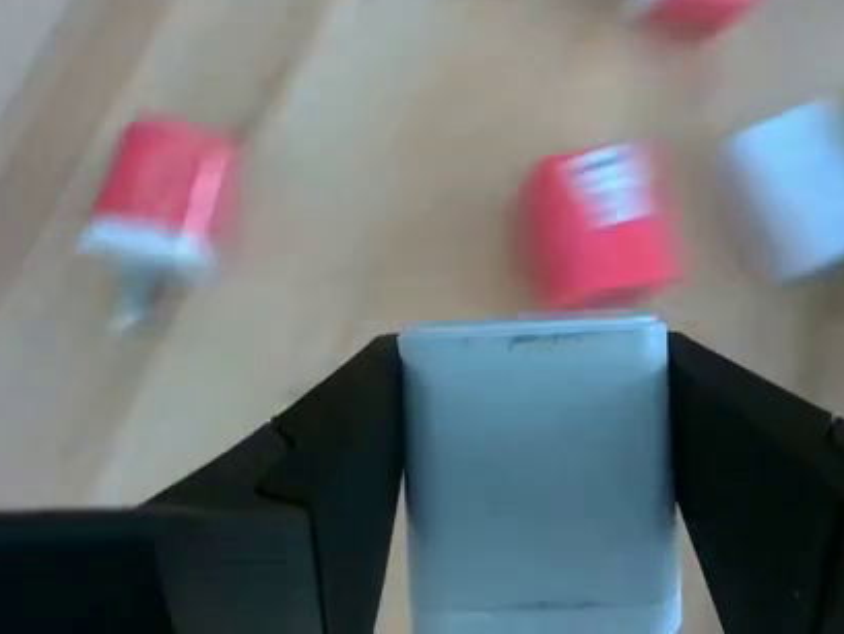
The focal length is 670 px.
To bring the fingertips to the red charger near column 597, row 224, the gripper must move 19 millimeters right, 4 millimeters up and 70 millimeters forward.
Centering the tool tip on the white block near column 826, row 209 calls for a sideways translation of 90 millimeters right.
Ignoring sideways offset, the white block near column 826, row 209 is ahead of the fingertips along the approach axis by 94 millimeters.
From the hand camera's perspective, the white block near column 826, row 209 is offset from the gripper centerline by 1 millimeter up.
